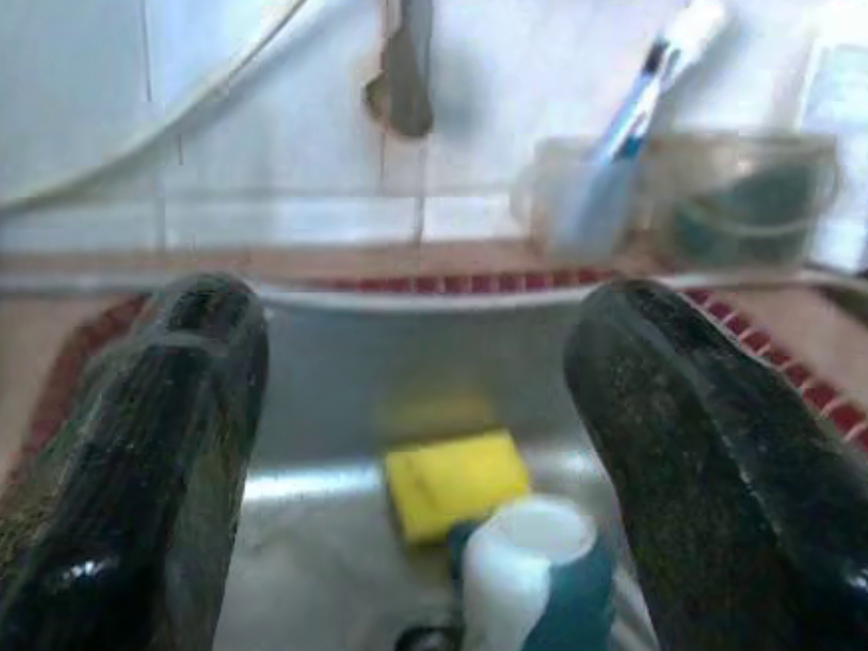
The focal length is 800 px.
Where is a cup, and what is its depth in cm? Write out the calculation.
Position in the image: (534, 608)
Edges: (462, 616), (612, 616)
Size in pixels = 612 - 462 = 150 px
Actual size ≈ 7.6 cm
Distance from the camera = focal length · actual size / size in pixels = 800 · 7.6 / 150 = 40.5 cm
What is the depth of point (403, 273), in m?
0.55
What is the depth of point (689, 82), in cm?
59.2
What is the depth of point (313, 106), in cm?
54.9
